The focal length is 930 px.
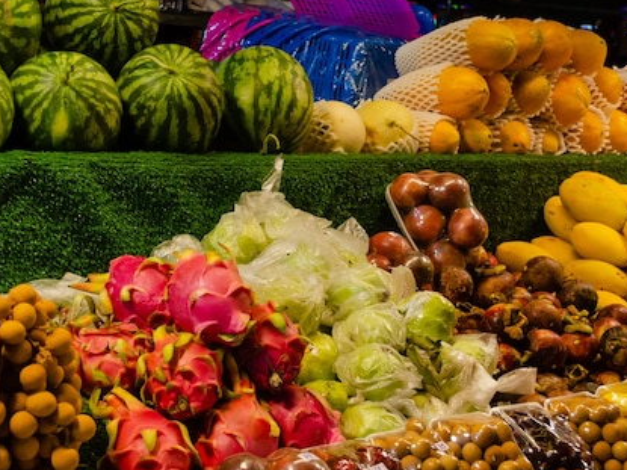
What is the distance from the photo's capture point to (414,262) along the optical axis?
2578 mm

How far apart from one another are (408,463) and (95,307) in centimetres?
73

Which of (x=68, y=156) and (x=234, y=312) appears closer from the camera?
(x=234, y=312)

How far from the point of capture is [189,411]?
5.15 ft

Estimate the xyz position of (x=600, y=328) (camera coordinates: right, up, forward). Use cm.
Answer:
(76, -25, 252)

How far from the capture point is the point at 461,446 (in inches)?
69.9

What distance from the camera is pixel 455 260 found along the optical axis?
107 inches

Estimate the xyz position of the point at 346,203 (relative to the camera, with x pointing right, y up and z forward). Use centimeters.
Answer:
(10, 10, 281)

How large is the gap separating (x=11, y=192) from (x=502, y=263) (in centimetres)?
173

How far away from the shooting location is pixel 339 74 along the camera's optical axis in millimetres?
3887

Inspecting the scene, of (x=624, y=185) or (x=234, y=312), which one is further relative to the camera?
(x=624, y=185)

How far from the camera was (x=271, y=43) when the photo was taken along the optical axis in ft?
13.2

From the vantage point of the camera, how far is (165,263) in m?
1.86

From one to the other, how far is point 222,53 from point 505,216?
4.77 feet

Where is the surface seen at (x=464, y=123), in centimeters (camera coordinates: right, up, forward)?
(55, 41, 345)

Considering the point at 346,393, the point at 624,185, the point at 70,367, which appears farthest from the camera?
the point at 624,185

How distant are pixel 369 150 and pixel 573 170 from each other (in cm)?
93

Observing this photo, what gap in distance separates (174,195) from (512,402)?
975mm

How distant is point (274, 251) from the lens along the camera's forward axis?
218 cm

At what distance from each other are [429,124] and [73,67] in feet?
4.67

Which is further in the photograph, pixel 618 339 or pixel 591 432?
pixel 618 339

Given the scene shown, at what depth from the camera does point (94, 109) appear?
224 cm

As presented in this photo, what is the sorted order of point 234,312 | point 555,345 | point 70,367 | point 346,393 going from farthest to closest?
1. point 555,345
2. point 346,393
3. point 234,312
4. point 70,367
